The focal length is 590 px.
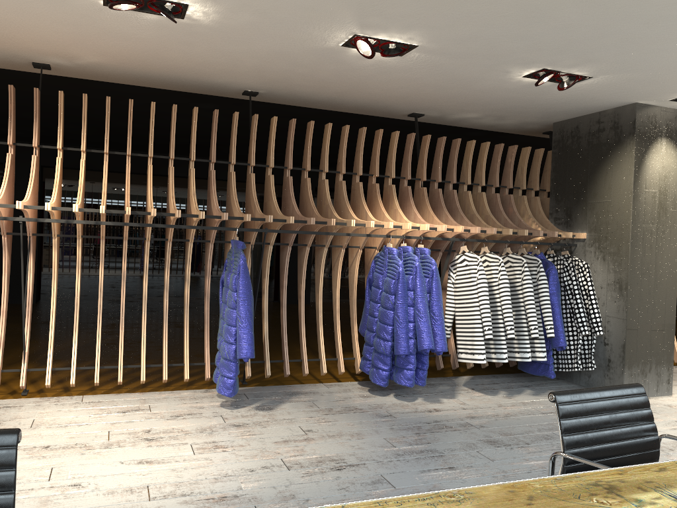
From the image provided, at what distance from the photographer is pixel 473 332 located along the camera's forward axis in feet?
17.6

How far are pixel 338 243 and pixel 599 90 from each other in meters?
2.75

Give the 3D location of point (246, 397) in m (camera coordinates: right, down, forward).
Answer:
(-0.78, 1.31, 4.99)

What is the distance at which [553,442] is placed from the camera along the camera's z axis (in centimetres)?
417

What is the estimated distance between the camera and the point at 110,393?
16.4 ft

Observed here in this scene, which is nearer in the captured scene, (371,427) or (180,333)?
(371,427)

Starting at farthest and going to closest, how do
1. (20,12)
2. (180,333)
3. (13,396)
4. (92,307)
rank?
(92,307) → (180,333) → (13,396) → (20,12)

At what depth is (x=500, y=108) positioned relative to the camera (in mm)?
5928

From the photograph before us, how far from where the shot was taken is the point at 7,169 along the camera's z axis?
4.74m

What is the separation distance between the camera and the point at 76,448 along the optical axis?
3.68 meters

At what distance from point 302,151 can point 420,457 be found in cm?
723

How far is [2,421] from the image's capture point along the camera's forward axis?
13.6ft

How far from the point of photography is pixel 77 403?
463 centimetres

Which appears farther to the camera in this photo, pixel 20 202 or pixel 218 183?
pixel 218 183

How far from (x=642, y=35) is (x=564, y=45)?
18.8 inches

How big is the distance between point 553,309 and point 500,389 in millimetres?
919

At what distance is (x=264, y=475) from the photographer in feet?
11.1

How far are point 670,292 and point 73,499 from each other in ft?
17.6

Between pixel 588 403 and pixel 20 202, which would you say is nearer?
pixel 588 403

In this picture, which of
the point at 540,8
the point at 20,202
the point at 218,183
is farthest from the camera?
the point at 218,183

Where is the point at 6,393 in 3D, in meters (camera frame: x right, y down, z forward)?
(-2.76, 1.24, 4.87)

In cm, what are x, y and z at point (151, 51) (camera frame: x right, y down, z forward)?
(-146, -150, 457)

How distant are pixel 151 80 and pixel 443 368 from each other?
14.0ft
